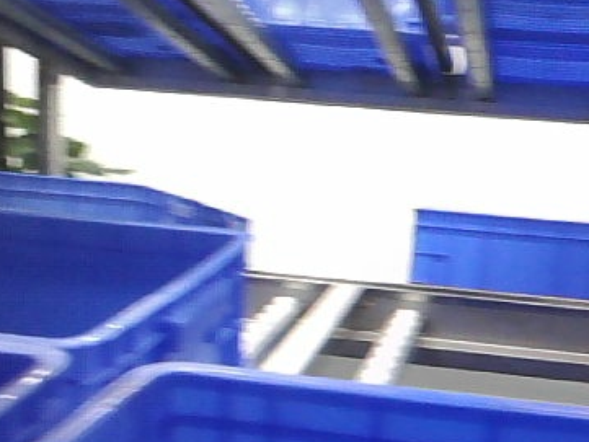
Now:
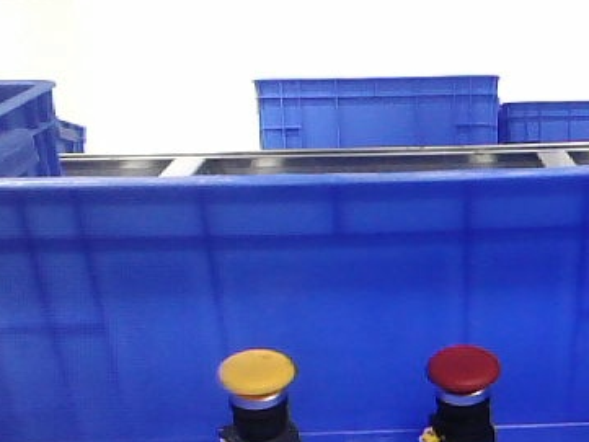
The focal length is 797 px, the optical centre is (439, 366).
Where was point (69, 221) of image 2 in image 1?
[262, 409]
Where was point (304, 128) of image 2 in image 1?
[452, 256]
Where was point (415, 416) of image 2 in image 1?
out of view
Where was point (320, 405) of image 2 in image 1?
out of view
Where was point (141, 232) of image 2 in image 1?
[318, 427]
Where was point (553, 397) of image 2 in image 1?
out of view
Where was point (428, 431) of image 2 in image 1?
out of view
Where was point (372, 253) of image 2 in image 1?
out of view
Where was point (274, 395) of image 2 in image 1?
out of view
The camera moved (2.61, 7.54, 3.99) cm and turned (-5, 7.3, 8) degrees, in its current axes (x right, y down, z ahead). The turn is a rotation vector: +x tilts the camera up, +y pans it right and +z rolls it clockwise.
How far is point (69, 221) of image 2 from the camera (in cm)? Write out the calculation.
Match in image 1: (262, 409)
Lens distortion: small
With the camera's turn undone = (262, 409) rotated by (5, -7.3, -8) degrees = (156, 372)
Shift in y = 372 - 221 = 151 px
Pixels from centre = 372 - 366 = 6 px
Depth = (focal length × move down - pixels from centre × move ahead) / shift = (797 × 7.54 - 6 × 3.99) / 151 = (6009.38 - 23.94) / 151 = 5985.44 / 151 = 39.6 cm
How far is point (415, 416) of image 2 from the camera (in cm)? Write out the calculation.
Match in image 1: out of view, so can't triangulate
Estimated depth ≈ 45.6 cm
